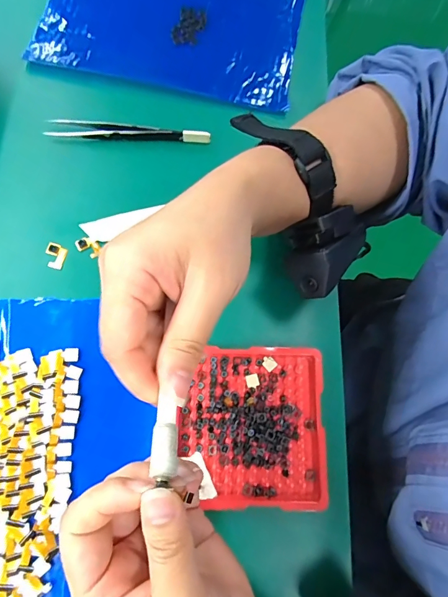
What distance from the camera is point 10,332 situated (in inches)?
10.20

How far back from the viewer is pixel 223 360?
26.0cm

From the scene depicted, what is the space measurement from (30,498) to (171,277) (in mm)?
178

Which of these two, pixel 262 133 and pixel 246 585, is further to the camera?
pixel 262 133

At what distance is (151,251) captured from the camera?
0.523ft

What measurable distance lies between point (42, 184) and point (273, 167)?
0.188 metres

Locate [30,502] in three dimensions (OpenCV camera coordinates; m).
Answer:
(-0.120, 0.127, 0.233)

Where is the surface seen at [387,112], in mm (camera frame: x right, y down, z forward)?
(108, -123, 249)

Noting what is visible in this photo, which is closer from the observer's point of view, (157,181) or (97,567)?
(97,567)

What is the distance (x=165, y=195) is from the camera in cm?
30.2

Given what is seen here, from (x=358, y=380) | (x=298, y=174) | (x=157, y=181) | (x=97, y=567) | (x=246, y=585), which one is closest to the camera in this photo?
(x=97, y=567)

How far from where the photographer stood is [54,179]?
0.293 m

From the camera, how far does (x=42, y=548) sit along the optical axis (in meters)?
0.226

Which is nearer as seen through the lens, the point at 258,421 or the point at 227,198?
the point at 227,198

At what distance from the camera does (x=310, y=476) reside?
0.243 meters

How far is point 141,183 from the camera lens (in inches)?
11.77

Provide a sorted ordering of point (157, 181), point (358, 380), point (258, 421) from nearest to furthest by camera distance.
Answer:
point (258, 421) < point (157, 181) < point (358, 380)

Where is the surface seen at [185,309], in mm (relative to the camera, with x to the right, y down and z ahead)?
(-17, 5, 167)

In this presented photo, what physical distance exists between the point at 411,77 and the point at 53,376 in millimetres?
321

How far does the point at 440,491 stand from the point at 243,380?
13.3 cm

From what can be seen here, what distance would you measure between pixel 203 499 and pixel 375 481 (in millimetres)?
146

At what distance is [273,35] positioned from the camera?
363mm

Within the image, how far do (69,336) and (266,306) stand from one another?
141mm
